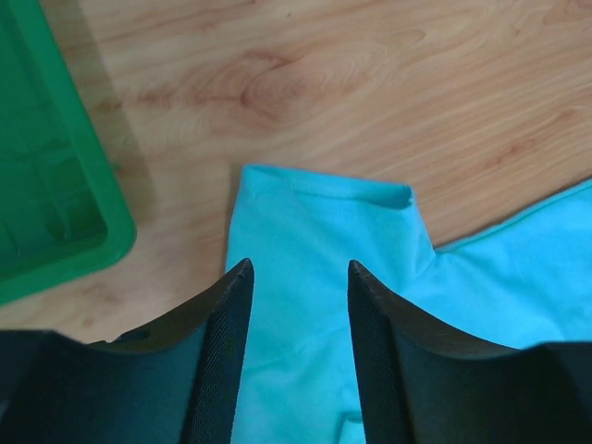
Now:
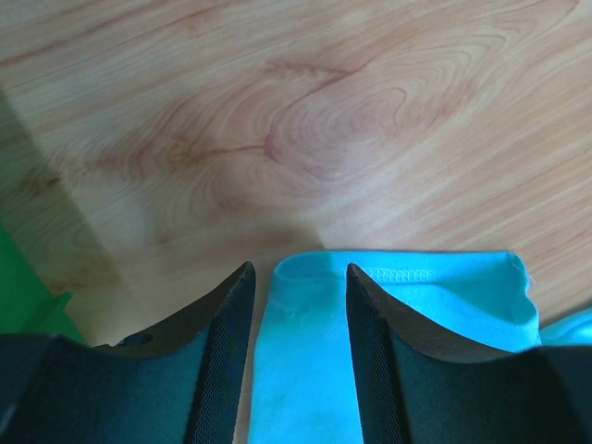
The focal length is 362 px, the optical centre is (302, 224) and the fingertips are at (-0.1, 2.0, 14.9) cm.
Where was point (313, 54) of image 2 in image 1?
[270, 49]
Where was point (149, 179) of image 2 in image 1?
[172, 110]
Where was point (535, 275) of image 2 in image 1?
[426, 205]
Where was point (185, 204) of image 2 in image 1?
[192, 128]
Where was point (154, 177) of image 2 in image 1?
[175, 109]
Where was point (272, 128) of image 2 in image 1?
[246, 88]
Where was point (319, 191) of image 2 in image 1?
[273, 128]
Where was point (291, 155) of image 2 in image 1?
[257, 105]
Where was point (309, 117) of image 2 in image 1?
[268, 84]
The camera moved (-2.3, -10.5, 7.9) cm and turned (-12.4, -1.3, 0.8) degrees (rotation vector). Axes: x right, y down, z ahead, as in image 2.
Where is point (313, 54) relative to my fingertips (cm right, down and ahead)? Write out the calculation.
Same point in image 1: (270, 49)
Lens distortion: small
Without the rotation = (270, 49) rotated by (12.4, 1.3, -0.8) degrees = (271, -60)
Disparity in y = -60 − 54 = -114 px
Pixels from centre = -60 − 224 = -284 px
Depth = (focal length × move down − pixels from centre × move ahead) ÷ disparity = (362 × (-10.5) − (-284) × 7.9) ÷ (-114) = (-3801 − (-2243.6)) ÷ (-114) = -1557.4 ÷ (-114) = 13.7 cm
Right of the camera = (x − centre x) × depth ÷ focal length = (313 − 302) × 13.7 ÷ 362 = 0.4 cm
Down from the camera = (y − centre y) × depth ÷ focal length = (54 − 224) × 13.7 ÷ 362 = -6.4 cm
From the fingertips = (right, down, depth) − fingertips = (0.4, -6.4, 13.7) − (-0.1, 2.0, 14.9) = (0.5, -8.4, -1.2) cm
Would closing now pinch that exact spot? no
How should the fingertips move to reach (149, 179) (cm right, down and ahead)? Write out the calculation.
Same point in image 1: (172, 110)
Lens distortion: small
Without the rotation = (172, 110) rotated by (12.4, 1.3, -0.8) degrees = (167, 19)
Disparity in y = 19 − 179 = -160 px
Pixels from centre = 19 − 224 = -205 px
Depth = (focal length × move down − pixels from centre × move ahead) ÷ disparity = (362 × (-10.5) − (-205) × 7.9) ÷ (-160) = (-3801 − (-1619.5)) ÷ (-160) = -2181.5 ÷ (-160) = 13.6 cm
Right of the camera = (x − centre x) × depth ÷ focal length = (149 − 302) × 13.6 ÷ 362 = -5.7 cm
Down from the camera = (y − centre y) × depth ÷ focal length = (179 − 224) × 13.6 ÷ 362 = -1.7 cm
From the fingertips = (right, down, depth) − fingertips = (-5.7, -1.7, 13.6) − (-0.1, 2.0, 14.9) = (-5.6, -3.7, -1.3) cm
Would closing now pinch that exact spot? no
